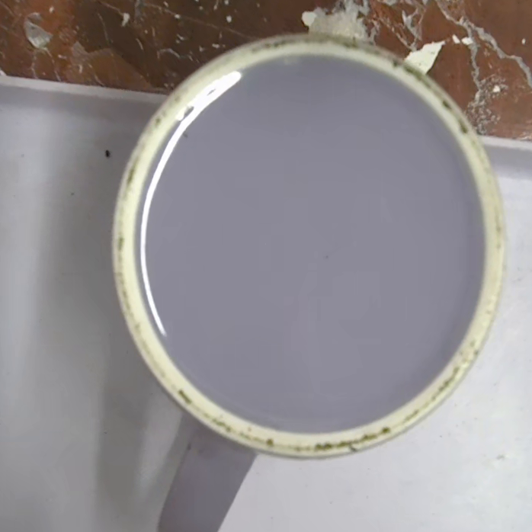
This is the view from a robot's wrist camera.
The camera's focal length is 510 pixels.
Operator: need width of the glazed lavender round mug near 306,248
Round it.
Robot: 7 cm
